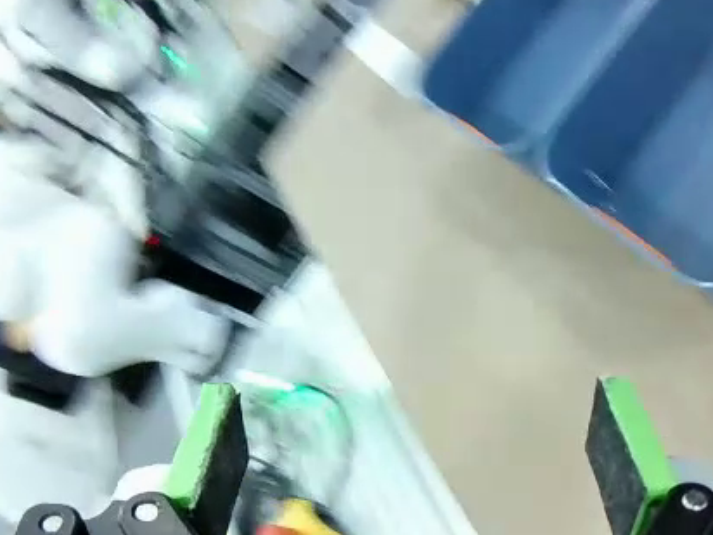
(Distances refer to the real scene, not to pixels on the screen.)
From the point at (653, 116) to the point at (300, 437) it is 65 centimetres.
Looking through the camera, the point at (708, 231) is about 40 centimetres away.
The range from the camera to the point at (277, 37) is 168 centimetres.
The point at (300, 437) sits 89 centimetres from the camera.
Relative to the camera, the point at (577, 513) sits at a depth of 40 centimetres.
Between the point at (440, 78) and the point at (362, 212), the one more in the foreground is the point at (440, 78).
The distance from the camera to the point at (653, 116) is 45 centimetres.
